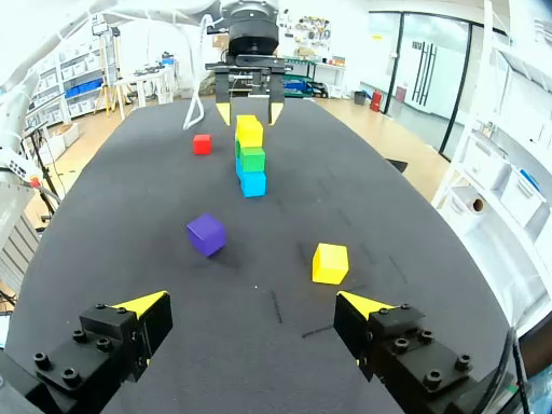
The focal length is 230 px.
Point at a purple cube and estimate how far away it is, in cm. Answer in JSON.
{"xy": [207, 231], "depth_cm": 22.9}
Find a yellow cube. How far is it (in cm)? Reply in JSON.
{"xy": [330, 261], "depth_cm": 20.9}
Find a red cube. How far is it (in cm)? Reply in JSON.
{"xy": [203, 141], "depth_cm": 40.1}
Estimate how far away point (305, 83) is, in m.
3.451
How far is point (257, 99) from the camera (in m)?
0.729
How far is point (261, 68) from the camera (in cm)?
29.7
